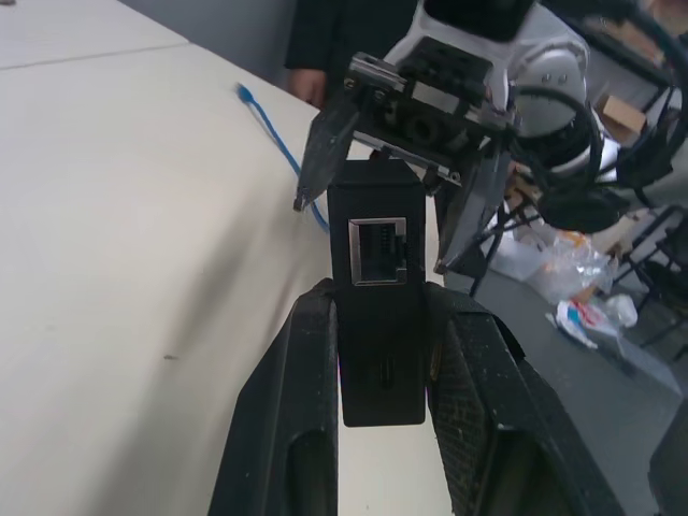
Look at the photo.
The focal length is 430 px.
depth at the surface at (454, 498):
7.2 cm
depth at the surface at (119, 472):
14.5 cm
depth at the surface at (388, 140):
18.0 cm
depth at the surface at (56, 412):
14.9 cm
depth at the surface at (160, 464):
15.3 cm
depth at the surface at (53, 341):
16.8 cm
